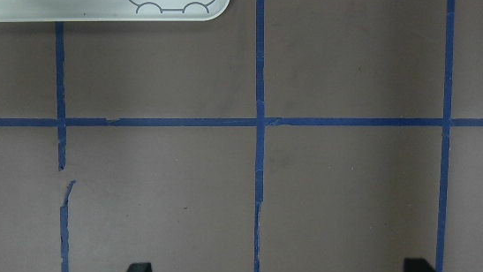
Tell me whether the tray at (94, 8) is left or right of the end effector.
left
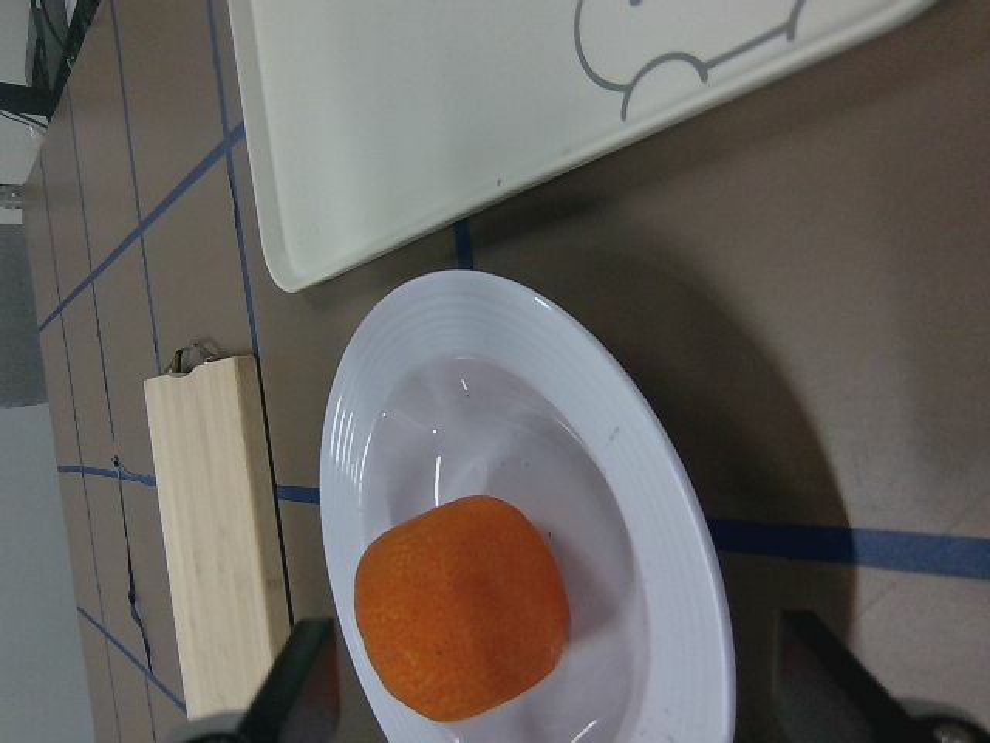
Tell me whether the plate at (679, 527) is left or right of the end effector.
right
